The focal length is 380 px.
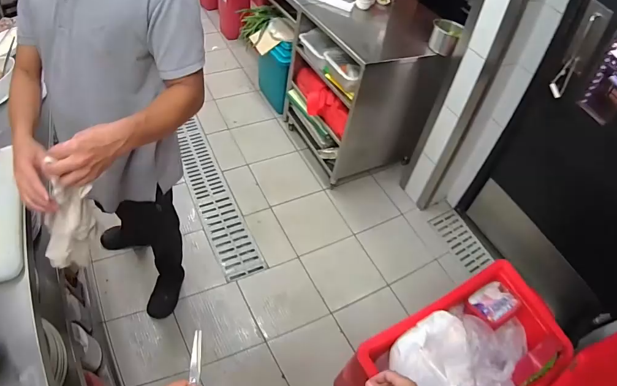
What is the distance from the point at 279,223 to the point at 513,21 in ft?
4.407

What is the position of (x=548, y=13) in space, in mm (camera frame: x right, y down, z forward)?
(913, -663, 1095)

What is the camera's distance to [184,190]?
5.971 ft

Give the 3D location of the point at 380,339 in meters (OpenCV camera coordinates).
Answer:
(0.197, 0.412, 0.987)

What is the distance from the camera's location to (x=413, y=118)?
6.060ft

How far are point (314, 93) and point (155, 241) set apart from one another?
38.29 inches

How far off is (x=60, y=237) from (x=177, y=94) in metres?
0.349

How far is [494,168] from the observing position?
1.690 m

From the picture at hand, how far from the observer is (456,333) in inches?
38.96

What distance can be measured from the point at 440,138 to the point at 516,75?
47.1 centimetres

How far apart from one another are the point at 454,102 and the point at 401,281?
32.64 inches

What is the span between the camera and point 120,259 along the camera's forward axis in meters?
1.500

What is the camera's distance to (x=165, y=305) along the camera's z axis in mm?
1389

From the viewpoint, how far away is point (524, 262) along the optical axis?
1.741 m

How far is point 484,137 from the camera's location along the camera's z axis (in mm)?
1561

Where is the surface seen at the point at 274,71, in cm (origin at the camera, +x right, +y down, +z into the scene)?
(-19.2, -67.9, 204.5)

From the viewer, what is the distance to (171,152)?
893mm

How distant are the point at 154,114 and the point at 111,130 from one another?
10.7 cm
